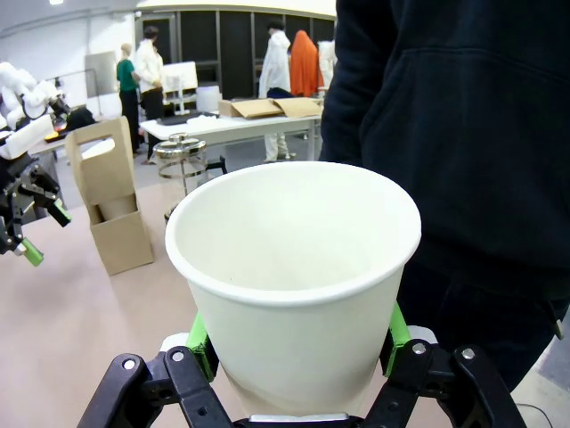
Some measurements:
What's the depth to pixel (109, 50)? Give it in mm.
The camera is 4898 mm from pixel (109, 50).
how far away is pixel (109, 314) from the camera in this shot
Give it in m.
0.392 m.
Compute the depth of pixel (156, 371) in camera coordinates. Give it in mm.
Approximately 93 mm.
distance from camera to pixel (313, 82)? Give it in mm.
Depth: 4541 mm.
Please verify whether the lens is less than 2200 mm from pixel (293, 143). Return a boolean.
False
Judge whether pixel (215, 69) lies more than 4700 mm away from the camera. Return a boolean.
True
